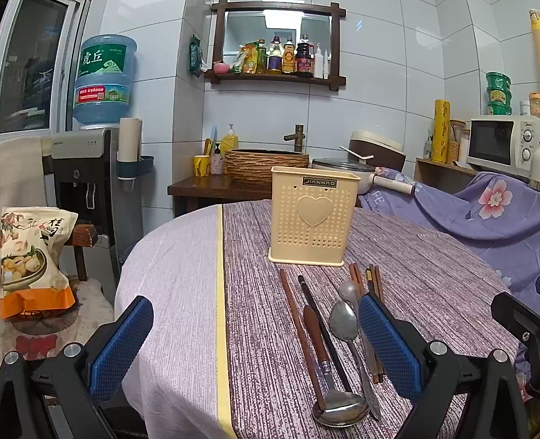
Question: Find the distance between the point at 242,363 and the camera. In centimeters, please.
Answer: I'd say 22.0 cm.

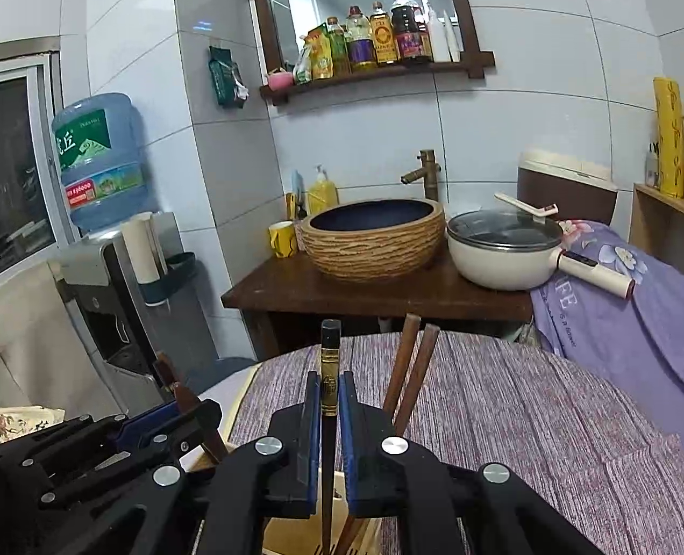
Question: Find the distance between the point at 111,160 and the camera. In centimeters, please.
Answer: I'd say 69.3 cm.

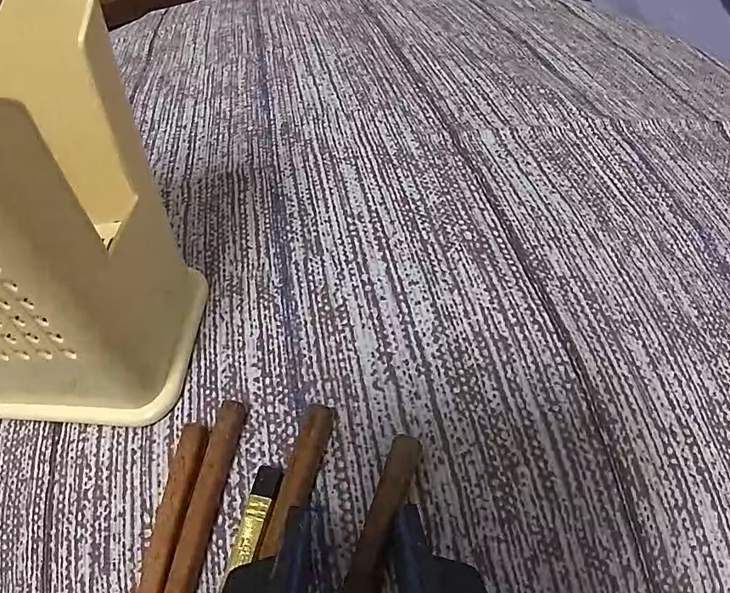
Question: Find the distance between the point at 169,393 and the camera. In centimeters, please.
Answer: I'd say 15.0 cm.

